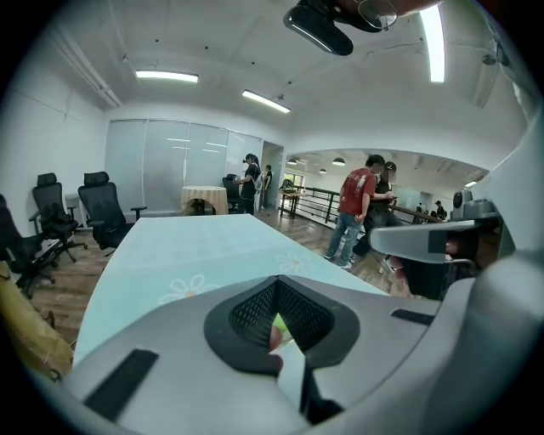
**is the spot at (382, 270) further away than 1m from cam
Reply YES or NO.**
YES

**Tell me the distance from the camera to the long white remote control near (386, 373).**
not in the image

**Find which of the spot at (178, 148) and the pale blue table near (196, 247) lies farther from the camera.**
the spot at (178, 148)

